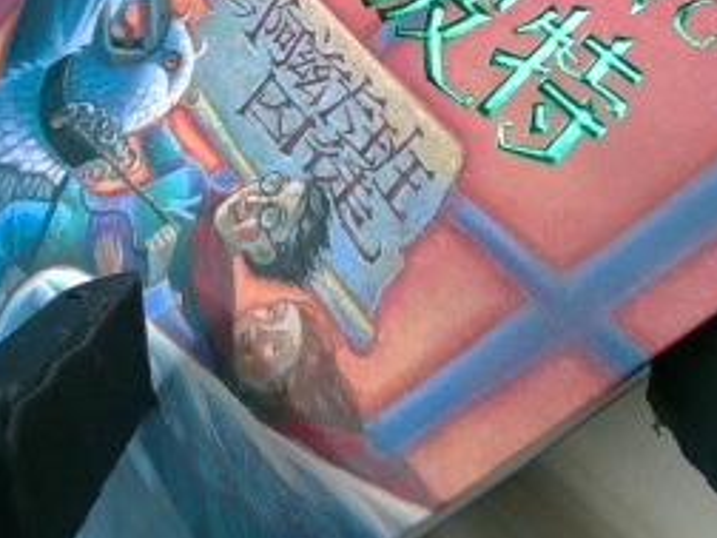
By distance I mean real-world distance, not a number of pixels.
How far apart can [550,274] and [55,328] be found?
0.06 m

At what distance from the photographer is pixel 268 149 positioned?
0.318 ft

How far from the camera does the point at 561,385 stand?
0.239ft

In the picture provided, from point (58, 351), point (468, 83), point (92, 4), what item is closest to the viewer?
point (58, 351)

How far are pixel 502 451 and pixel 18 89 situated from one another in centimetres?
12.2

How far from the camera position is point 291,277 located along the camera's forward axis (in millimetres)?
89

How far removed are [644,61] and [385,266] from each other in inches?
1.74

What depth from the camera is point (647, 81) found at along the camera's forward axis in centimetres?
8.2

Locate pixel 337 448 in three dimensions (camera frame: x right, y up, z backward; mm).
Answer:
(-3, -23, -79)

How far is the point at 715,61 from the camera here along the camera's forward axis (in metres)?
0.08

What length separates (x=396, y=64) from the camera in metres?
0.10

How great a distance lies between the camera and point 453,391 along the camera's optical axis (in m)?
0.08

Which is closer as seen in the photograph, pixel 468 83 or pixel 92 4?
pixel 468 83

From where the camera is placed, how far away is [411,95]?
0.303ft

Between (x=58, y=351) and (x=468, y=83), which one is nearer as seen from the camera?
(x=58, y=351)

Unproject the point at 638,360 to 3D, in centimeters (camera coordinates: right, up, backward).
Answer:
(3.2, -1.0, -7.1)

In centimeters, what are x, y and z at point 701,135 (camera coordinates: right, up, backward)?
(4.3, 1.7, -7.8)

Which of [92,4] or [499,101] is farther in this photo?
[92,4]

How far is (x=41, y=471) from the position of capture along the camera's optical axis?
0.214 ft

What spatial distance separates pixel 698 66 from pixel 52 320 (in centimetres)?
8.9

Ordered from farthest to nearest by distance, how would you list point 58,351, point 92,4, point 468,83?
point 92,4 > point 468,83 > point 58,351

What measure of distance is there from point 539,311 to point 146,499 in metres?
0.06
